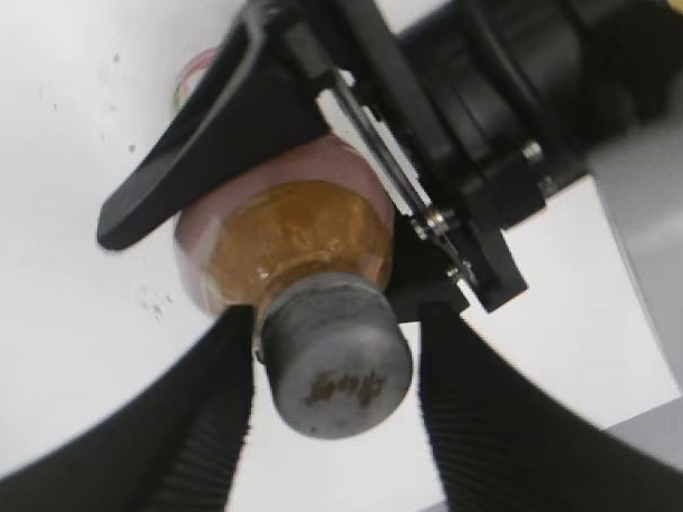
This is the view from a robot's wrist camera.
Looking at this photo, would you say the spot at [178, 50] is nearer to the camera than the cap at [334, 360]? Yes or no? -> no
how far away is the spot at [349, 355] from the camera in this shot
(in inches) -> 4.1 inches
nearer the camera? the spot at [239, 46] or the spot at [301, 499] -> the spot at [239, 46]
